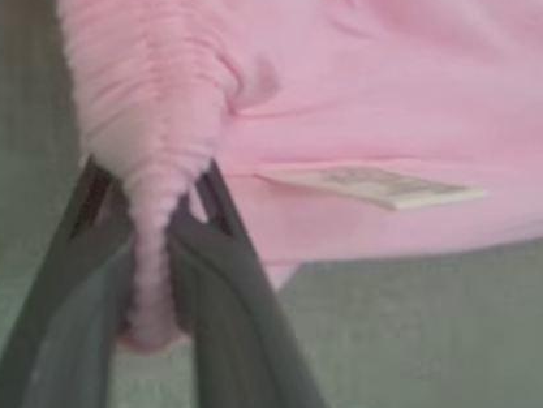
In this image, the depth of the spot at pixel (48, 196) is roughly 131 mm.
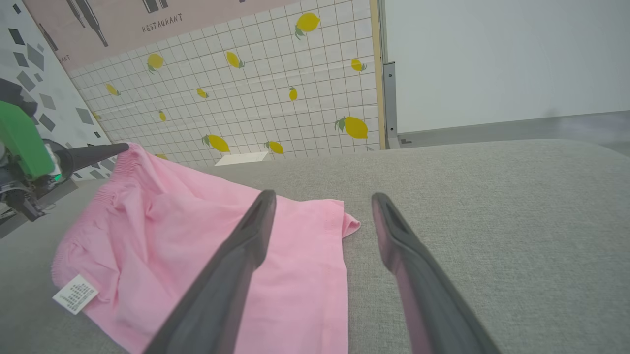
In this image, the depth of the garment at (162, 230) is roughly 256 mm.
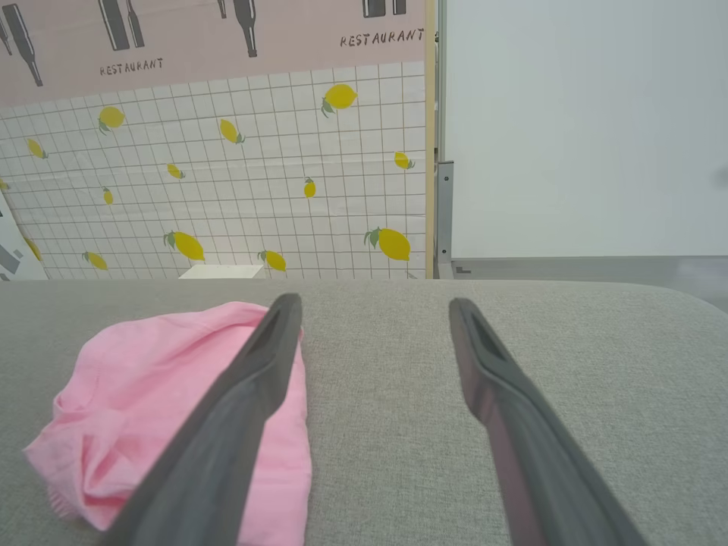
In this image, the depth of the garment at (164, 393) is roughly 253 mm.
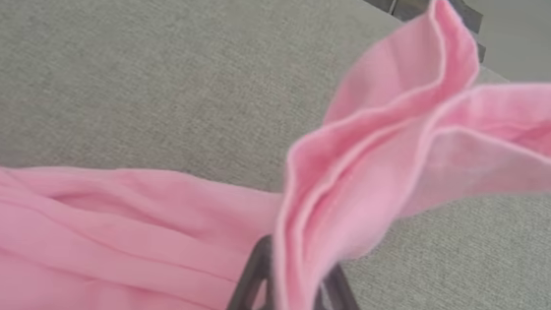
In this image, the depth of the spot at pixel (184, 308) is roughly 182 mm.
